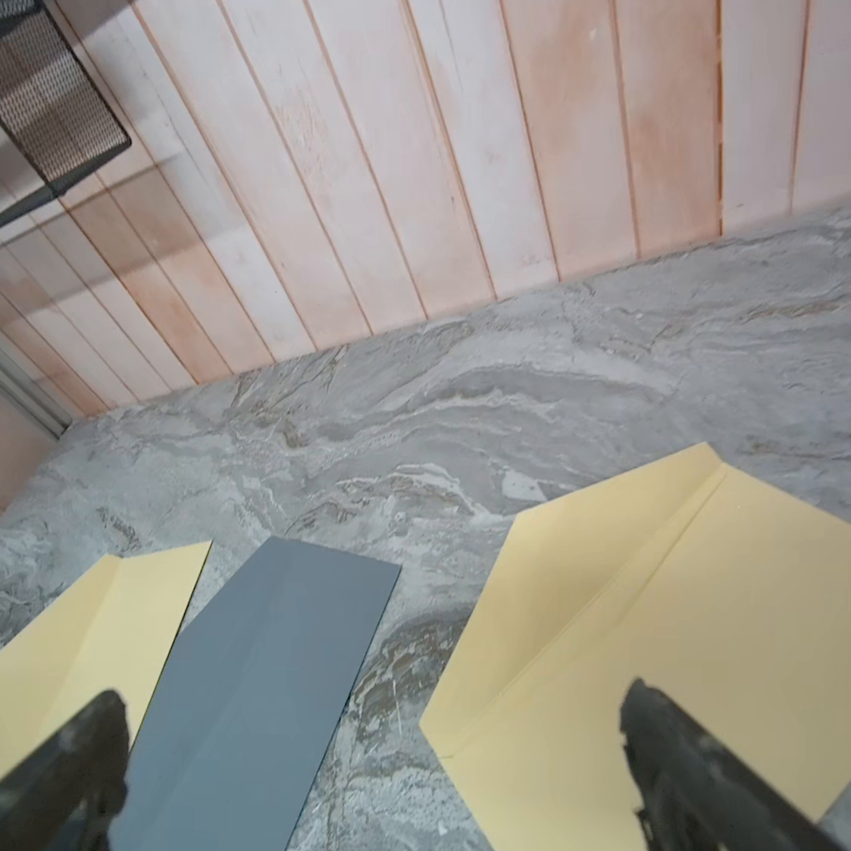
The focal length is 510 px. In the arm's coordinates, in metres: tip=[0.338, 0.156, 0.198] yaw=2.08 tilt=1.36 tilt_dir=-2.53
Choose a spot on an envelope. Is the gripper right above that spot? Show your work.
Envelope: at (95, 642)
Going straight down, the gripper lands: below the image
Error right in the image: about -0.361 m
Error up in the image: about 0.183 m
Image right, in the arm's axes = (cos(yaw), sin(yaw)) = (cos(2.08), sin(2.08)) = (-0.487, 0.873)
Image up, in the arm's axes = (-sin(yaw), cos(yaw)) = (-0.873, -0.487)
Move = error right * image right + error up * image up = -0.361 * (-0.487, 0.873) + 0.183 * (-0.873, -0.487) = (0.016, -0.404) m
Goal = tip + move = (0.338, 0.156) + (0.016, -0.404) = (0.354, -0.248) m
Distance to move = sqrt(0.016^2 + (-0.404)^2) = 0.404 m
Lined up (within 0.02 m)? 0.404 >= 0.02, so no
